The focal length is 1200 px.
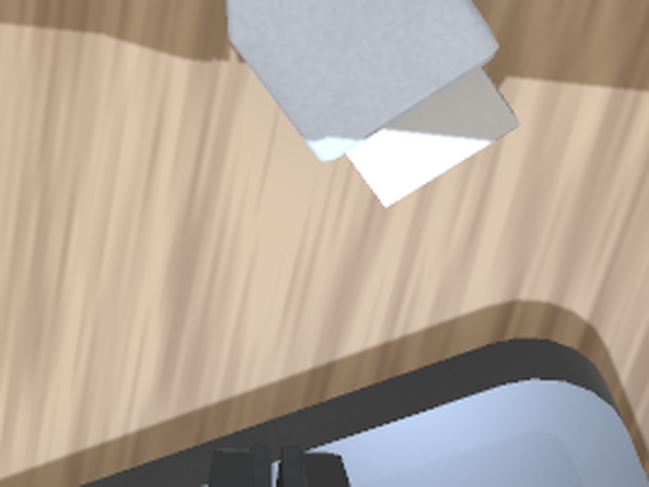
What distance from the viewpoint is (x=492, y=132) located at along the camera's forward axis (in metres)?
0.144

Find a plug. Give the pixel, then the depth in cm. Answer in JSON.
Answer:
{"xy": [366, 39], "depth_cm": 13.7}

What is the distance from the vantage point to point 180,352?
0.167 m

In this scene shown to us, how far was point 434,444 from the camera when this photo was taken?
161 mm

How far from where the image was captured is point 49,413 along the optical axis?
171 mm

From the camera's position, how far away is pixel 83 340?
166 mm

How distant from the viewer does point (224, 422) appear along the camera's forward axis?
172mm

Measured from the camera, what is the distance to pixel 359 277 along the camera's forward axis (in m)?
0.162
